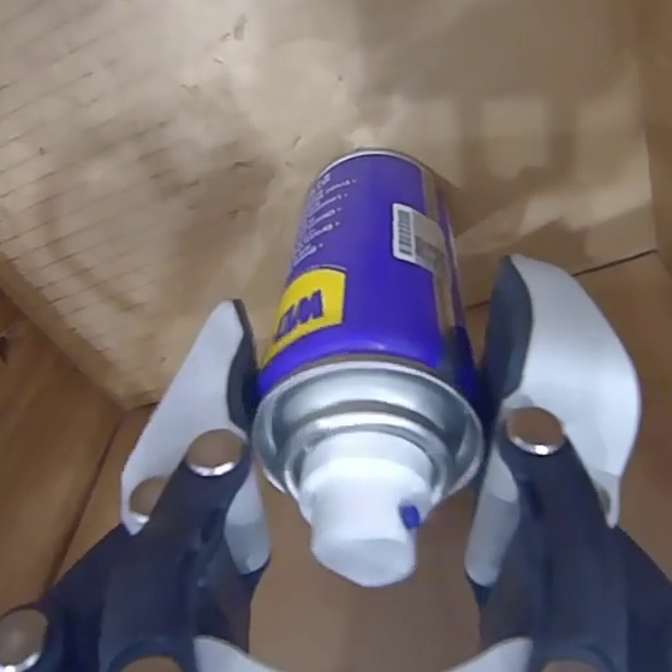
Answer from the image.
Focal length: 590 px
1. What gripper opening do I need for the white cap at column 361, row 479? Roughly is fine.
approx. 2cm
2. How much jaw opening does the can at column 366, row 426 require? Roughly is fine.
approx. 4cm
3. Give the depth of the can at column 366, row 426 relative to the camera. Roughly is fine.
approx. 10cm
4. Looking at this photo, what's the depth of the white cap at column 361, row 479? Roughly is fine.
approx. 9cm
